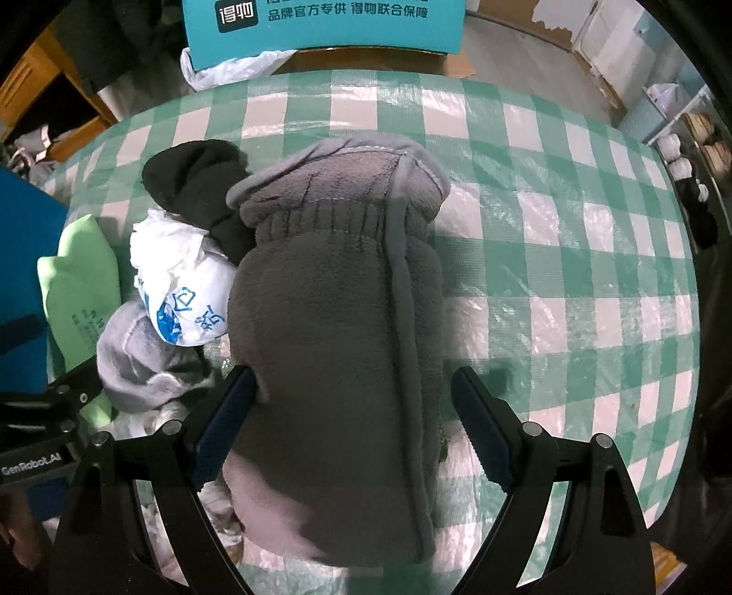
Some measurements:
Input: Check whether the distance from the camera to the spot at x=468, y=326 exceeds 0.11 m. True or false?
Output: true
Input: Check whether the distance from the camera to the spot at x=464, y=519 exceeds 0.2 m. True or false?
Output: false
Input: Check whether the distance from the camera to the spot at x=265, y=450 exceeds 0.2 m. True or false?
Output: false
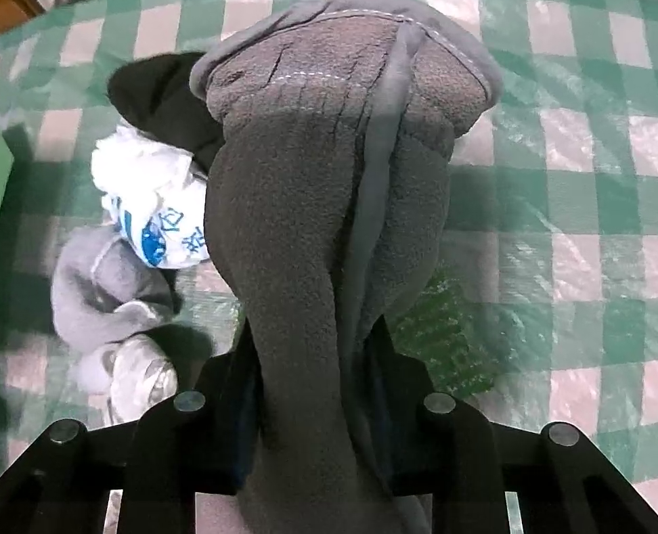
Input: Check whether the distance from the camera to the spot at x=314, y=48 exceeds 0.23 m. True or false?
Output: false
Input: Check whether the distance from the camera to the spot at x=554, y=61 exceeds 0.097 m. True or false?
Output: true
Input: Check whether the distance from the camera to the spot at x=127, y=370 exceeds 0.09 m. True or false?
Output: true
